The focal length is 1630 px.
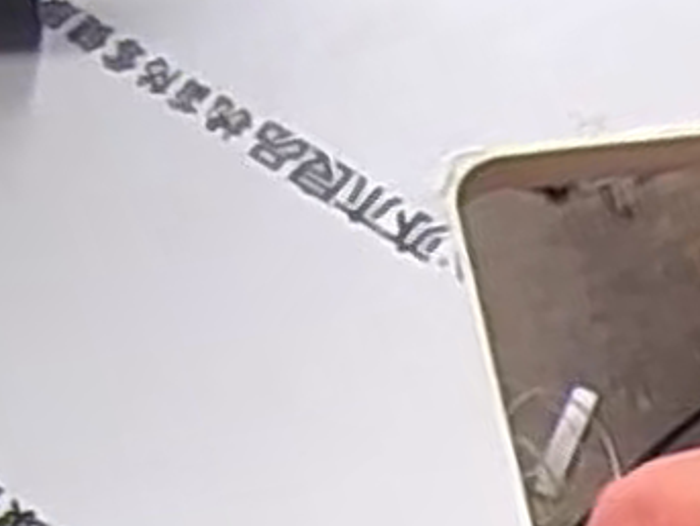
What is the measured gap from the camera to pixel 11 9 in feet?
1.869

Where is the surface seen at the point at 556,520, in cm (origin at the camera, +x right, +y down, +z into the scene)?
(17.4, 21.9, 138.8)

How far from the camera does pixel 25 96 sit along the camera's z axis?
571 mm

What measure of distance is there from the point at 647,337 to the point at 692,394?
0.067 m

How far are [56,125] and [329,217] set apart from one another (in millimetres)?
102

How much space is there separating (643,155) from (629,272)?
0.977 m

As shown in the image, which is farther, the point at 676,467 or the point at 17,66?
the point at 17,66

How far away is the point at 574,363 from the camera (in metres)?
1.537

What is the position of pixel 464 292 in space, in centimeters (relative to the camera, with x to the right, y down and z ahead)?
(3.7, 1.0, 53.9)

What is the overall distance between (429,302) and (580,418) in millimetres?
942

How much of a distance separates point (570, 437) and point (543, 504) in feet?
0.272

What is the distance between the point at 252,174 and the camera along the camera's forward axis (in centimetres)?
56.5

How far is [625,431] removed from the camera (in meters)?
1.513

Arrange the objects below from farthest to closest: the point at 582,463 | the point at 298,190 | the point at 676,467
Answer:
the point at 582,463
the point at 298,190
the point at 676,467

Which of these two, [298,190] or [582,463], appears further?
[582,463]

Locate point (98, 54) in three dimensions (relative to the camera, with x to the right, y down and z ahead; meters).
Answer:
(-0.090, -0.075, 0.581)

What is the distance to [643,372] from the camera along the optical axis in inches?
59.69

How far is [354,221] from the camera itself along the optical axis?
0.552m

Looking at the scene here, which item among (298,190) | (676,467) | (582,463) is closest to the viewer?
(676,467)

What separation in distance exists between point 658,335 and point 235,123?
3.313ft

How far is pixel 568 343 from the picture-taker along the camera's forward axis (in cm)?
152.7

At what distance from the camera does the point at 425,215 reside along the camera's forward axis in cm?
55.1
